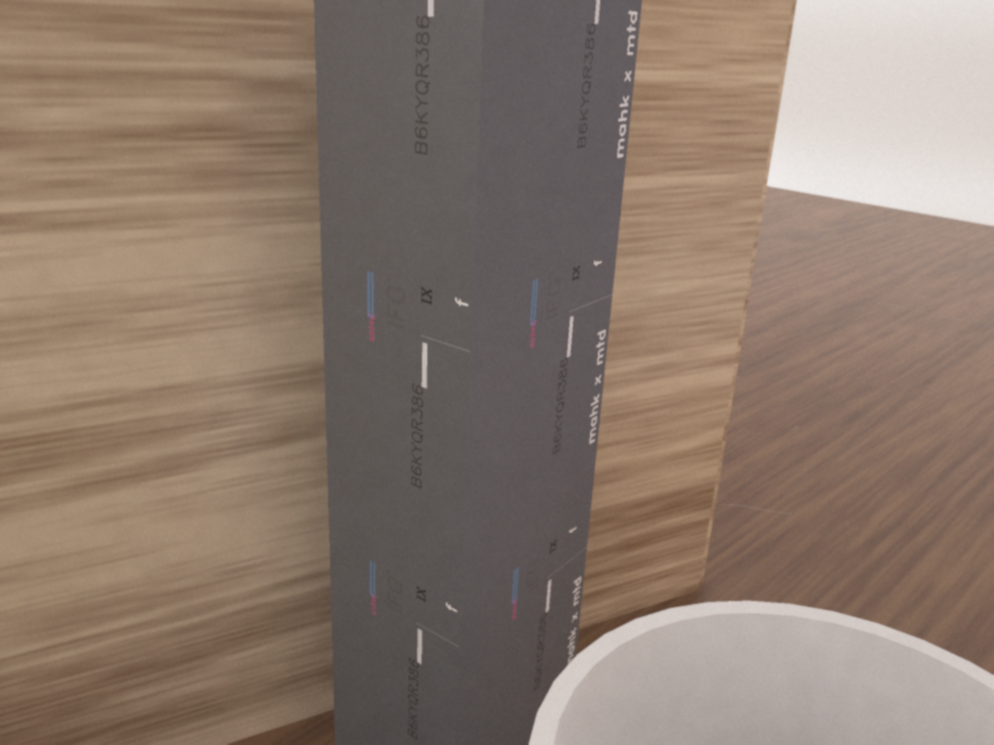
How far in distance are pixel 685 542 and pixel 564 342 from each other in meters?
0.144

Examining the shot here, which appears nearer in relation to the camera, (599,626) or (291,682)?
(291,682)

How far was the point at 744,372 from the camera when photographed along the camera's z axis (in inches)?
19.84

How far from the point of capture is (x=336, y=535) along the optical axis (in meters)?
0.191

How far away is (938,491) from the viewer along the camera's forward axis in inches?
15.11

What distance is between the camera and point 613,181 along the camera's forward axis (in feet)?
0.575

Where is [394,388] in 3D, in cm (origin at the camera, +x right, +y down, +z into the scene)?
(-1.9, 0.3, 16.7)

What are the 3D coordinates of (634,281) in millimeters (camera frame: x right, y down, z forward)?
(38, -25, 246)

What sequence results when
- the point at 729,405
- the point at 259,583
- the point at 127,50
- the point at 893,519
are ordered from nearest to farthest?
the point at 127,50, the point at 259,583, the point at 729,405, the point at 893,519

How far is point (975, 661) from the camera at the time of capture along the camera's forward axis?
28.1cm

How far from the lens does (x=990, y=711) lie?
0.126 metres

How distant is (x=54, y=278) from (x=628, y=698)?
0.133 metres

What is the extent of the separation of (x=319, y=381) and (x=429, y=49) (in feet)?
0.308

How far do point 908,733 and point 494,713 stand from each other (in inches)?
3.52

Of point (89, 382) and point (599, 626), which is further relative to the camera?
point (599, 626)

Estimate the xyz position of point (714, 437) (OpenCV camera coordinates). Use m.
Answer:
(0.070, 0.021, 0.285)

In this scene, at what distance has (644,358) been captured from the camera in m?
0.258

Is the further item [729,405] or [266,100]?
[729,405]

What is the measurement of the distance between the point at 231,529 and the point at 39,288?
72mm

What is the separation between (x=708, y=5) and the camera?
0.225 meters

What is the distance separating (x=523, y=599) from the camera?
0.632 ft

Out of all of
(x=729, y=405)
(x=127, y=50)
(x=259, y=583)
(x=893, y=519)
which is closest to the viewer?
(x=127, y=50)

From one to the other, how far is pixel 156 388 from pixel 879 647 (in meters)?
0.149
